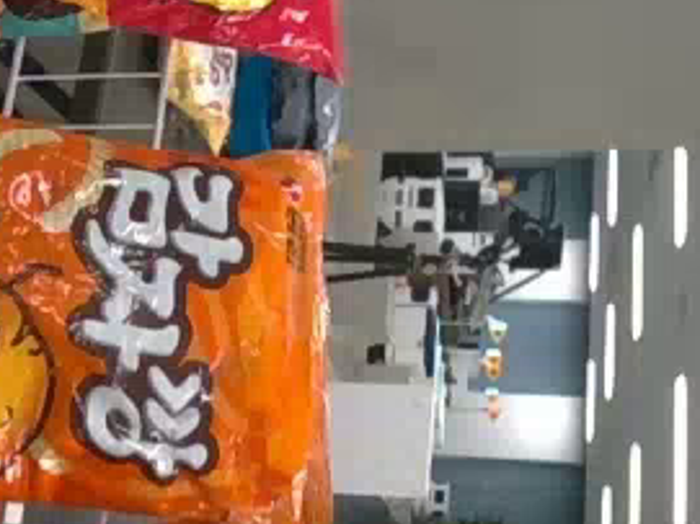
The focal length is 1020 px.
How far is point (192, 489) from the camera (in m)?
0.390
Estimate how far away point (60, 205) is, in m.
0.364
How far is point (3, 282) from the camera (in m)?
0.353
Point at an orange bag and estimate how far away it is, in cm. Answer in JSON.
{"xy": [14, 313], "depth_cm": 35.2}
